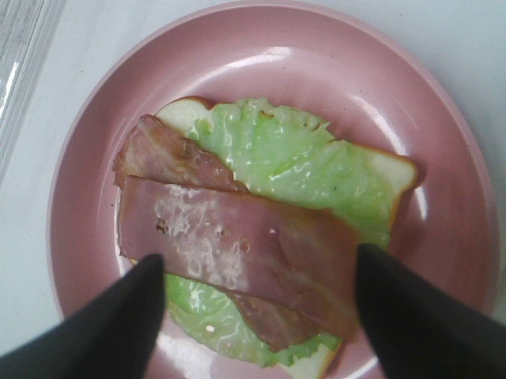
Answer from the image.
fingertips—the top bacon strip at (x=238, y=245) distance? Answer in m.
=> 0.054m
